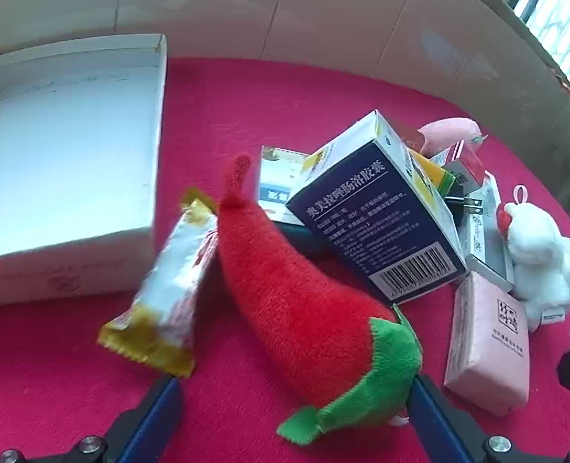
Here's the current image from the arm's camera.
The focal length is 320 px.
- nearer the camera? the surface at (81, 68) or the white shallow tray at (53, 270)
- the white shallow tray at (53, 270)
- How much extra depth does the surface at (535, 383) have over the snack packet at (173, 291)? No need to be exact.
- 0.04 m
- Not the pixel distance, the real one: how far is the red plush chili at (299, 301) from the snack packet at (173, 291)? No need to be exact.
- 0.05 m
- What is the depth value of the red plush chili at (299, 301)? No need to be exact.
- 0.11 m
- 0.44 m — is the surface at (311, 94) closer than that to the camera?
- yes
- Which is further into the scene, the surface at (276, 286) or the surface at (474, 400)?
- the surface at (474, 400)
